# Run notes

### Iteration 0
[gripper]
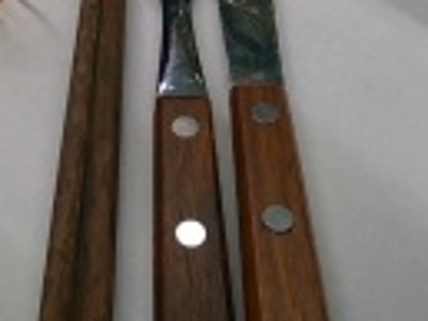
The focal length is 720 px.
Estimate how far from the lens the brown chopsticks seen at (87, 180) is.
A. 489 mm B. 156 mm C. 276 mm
B
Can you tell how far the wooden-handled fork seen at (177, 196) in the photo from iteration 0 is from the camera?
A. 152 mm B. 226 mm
A

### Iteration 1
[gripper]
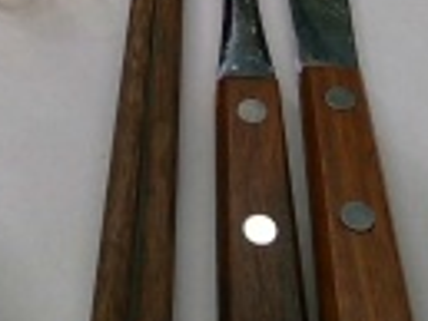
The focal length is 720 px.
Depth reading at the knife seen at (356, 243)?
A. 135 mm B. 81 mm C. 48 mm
A
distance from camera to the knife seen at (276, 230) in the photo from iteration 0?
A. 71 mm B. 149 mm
B
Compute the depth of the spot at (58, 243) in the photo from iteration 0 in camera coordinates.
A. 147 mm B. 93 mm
A

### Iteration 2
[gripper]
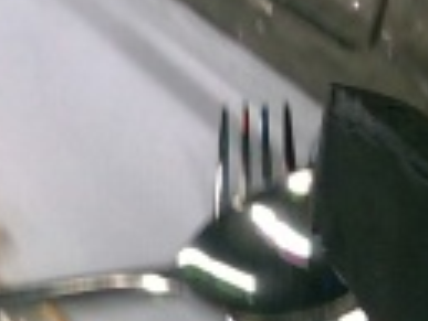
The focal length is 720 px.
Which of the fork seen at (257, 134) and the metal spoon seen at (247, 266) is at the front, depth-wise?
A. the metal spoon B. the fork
A
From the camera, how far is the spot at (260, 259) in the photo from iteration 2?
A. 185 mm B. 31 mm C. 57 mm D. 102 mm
A

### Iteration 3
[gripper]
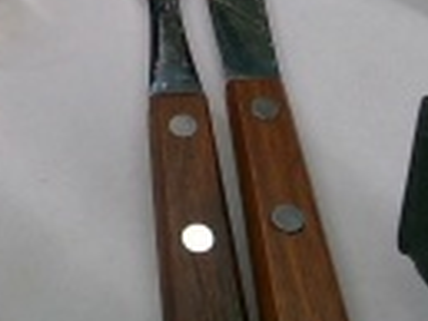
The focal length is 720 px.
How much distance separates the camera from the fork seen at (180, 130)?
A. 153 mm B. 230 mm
A
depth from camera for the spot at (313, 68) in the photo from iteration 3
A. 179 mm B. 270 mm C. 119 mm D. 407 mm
A
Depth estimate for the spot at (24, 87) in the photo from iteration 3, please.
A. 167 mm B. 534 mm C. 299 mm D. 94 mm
A
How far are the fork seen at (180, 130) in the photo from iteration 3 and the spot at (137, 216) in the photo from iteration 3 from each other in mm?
20 mm
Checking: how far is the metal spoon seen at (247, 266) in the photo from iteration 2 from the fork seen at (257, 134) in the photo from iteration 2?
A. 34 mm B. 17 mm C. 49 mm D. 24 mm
C
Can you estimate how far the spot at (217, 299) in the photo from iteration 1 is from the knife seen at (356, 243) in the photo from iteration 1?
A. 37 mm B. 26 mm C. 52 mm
B
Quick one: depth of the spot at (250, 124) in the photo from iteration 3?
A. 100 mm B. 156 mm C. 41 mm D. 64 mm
B
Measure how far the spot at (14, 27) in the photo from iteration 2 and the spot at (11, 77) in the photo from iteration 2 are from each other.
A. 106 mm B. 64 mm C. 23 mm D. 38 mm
C
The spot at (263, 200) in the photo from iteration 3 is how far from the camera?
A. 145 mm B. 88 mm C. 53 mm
A
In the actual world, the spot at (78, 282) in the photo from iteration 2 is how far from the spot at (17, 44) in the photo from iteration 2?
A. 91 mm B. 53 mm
A
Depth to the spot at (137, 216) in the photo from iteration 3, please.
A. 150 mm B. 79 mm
A
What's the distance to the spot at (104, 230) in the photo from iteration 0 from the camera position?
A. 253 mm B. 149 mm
B
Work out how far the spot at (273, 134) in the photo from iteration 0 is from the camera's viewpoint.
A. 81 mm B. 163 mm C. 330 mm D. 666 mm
B
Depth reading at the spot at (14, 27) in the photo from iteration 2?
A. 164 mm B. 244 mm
B
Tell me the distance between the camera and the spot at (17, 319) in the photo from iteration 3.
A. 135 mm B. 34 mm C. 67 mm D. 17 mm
A
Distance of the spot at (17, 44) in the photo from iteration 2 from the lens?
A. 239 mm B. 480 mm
A
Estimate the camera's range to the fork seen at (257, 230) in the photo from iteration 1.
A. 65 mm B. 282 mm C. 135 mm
C
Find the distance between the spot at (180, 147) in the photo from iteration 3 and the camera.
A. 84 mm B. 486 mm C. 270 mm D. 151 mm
D
